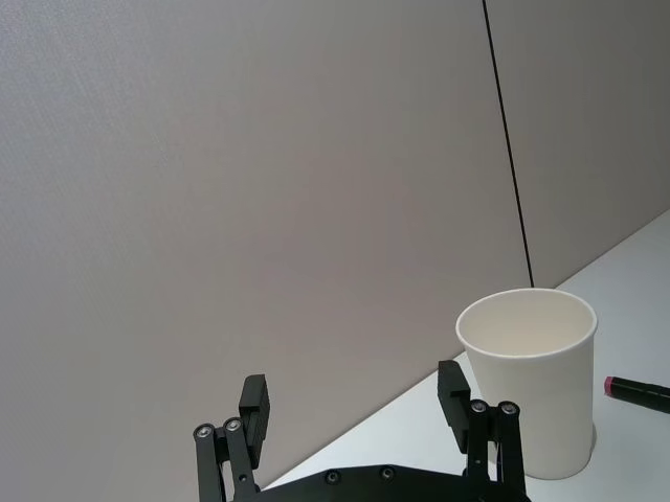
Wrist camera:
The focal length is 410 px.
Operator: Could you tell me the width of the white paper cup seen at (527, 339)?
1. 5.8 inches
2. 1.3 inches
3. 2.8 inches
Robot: 3. 2.8 inches
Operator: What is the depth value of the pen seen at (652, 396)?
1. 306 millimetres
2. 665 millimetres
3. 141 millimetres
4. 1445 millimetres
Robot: 1. 306 millimetres
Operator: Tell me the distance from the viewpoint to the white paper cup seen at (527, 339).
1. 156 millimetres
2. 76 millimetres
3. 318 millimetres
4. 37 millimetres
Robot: 3. 318 millimetres
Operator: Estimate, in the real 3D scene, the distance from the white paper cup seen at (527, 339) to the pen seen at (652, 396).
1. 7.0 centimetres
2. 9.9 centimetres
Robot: 2. 9.9 centimetres
